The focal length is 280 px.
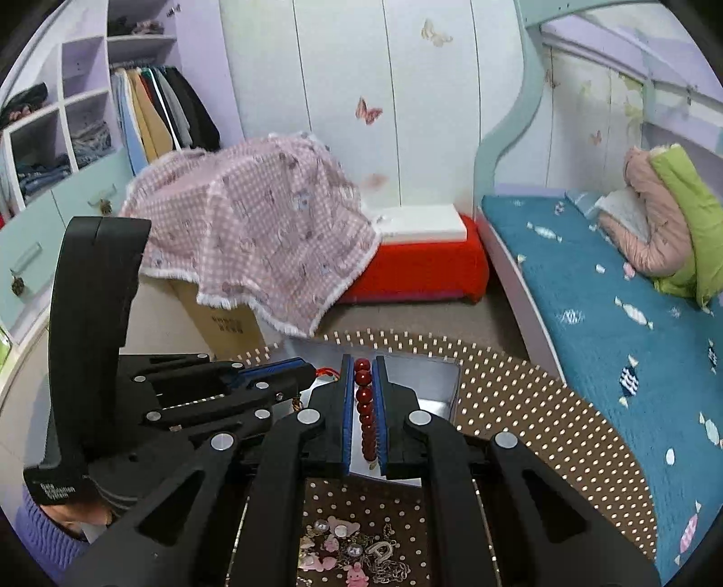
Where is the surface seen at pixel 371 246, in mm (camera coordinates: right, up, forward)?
(43, 197, 1140)

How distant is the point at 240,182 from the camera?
0.662m

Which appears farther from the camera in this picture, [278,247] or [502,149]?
[502,149]

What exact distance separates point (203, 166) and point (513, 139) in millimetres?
1343

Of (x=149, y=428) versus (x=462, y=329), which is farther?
(x=462, y=329)

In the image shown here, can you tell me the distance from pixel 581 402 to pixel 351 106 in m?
1.320

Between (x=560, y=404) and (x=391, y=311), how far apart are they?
1141 millimetres

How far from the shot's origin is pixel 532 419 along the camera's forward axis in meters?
0.196

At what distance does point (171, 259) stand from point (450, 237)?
1068 millimetres

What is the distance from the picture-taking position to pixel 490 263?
3.994 ft

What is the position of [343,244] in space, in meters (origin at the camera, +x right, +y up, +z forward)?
(-0.069, 0.199, 1.121)

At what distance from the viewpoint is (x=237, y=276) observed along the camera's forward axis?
70.4 centimetres

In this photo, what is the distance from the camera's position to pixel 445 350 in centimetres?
27.4

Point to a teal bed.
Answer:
(610, 293)

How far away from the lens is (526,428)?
191mm

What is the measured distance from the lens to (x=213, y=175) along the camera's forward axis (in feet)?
2.054

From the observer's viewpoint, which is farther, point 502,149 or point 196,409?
point 502,149

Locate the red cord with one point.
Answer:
(325,371)

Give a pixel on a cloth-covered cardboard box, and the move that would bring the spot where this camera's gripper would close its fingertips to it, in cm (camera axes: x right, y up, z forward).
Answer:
(253,235), offset (-29.9, 20.0, 59.4)

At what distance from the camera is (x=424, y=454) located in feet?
0.213

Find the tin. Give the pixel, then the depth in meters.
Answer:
[436,379], 0.203 meters
